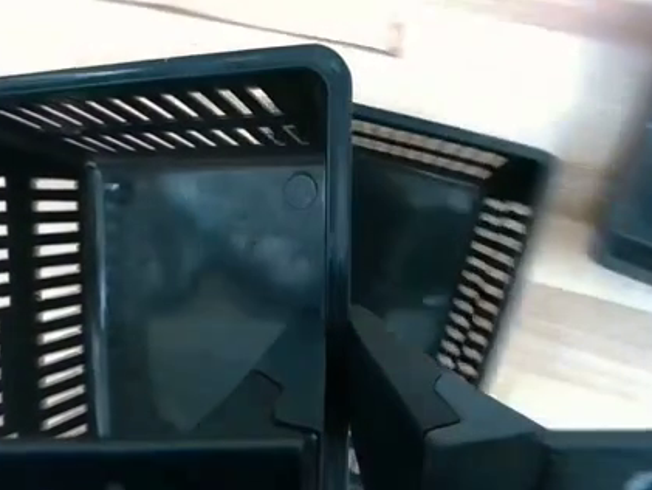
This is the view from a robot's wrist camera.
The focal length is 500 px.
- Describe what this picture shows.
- A dark gripper is at the edge of a dark plastic basket with slotted sides, with another similar basket beside it on a pale surface.
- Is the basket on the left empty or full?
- The basket on the left looks empty.
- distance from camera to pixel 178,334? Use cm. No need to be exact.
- approximately 18 cm
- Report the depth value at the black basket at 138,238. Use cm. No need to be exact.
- approximately 18 cm
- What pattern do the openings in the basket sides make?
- Rows of narrow parallel slots
